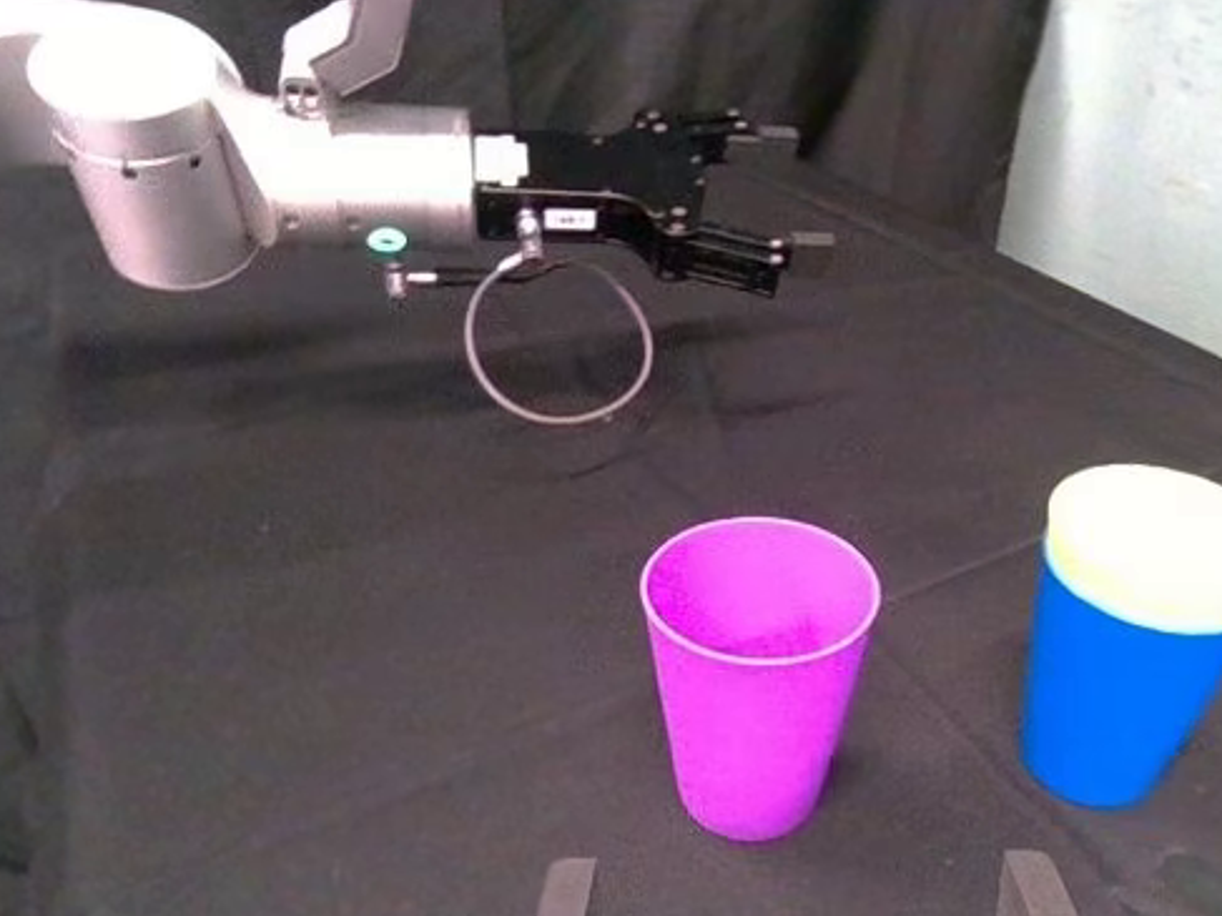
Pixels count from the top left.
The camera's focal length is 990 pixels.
<question>Whats the length of the purple cup
[a] 18.0 centimeters
[b] 4.7 centimeters
[c] 9.2 centimeters</question>
<answer>c</answer>
<question>Does the width of the purple cup exceed 3.1 centimeters?
[a] Yes
[b] No</question>
<answer>a</answer>
<question>please estimate depth for the purple cup
[a] 64.7 centimeters
[b] 138.0 centimeters
[c] 30.4 centimeters
[d] 14.2 centimeters</question>
<answer>c</answer>
